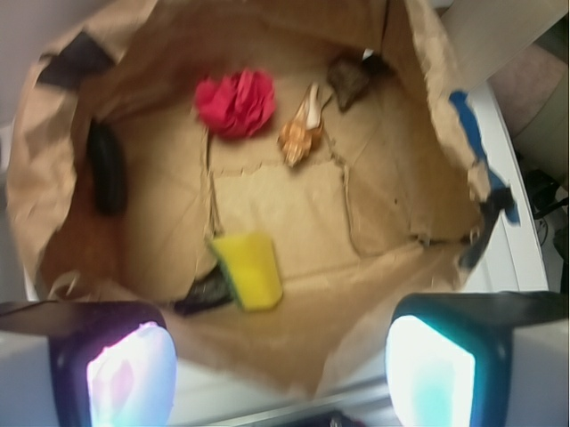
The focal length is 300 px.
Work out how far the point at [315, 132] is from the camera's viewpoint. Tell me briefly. From the viewpoint of this photo, the point at [315, 132] is 22.2 centimeters away.
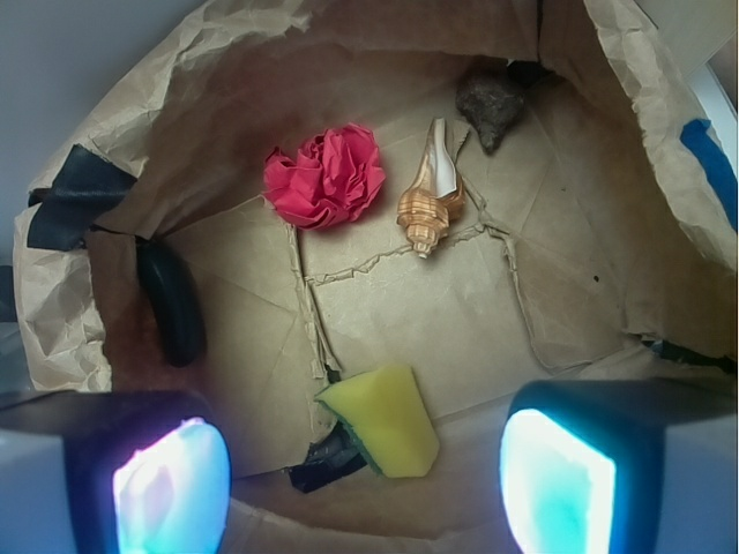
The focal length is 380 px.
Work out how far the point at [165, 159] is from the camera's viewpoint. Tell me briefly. From the viewpoint of this photo, the point at [165, 159] is 18.3 centimeters away.
